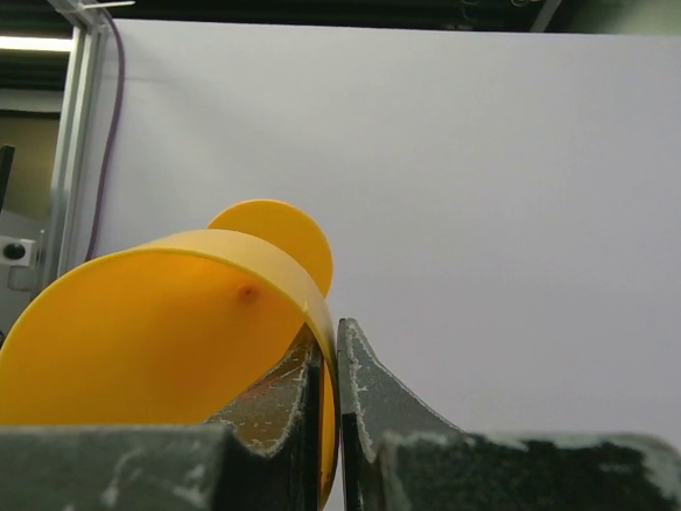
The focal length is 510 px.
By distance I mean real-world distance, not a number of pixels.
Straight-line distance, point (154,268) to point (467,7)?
~2630 millimeters
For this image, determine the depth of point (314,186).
~673 millimeters
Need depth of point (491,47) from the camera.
~675 millimeters
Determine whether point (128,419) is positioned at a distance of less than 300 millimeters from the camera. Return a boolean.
true
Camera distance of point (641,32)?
~1516 millimeters
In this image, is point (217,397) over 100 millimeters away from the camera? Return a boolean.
true
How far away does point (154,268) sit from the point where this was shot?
~160 millimeters
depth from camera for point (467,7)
~2407 millimeters
